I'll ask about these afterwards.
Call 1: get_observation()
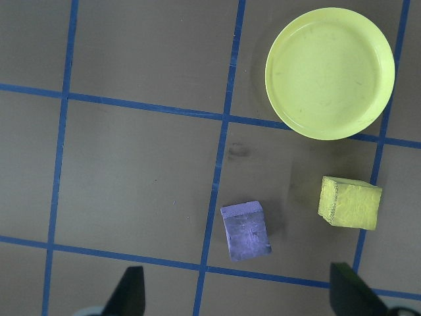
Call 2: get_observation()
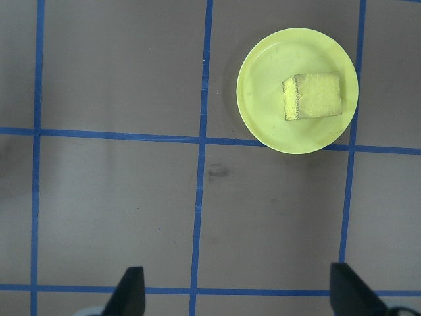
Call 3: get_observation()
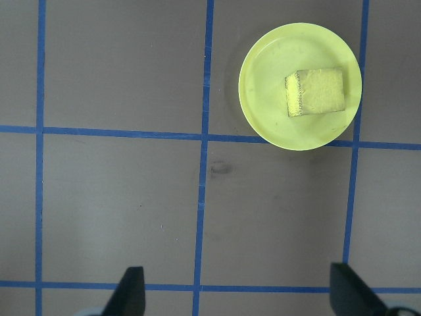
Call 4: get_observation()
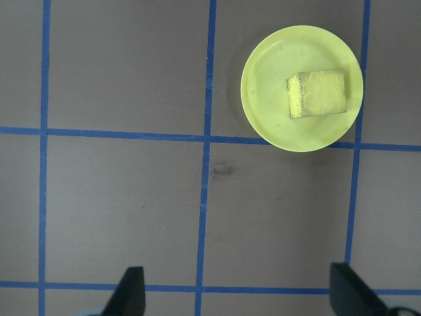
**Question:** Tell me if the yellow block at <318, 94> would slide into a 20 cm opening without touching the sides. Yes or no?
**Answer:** Yes

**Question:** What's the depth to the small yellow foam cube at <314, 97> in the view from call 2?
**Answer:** Roughly 40.9 cm from the viewpoint.

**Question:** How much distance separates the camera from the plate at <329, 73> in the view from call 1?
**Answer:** The plate at <329, 73> in the view from call 1 sits about 44.7 cm away.

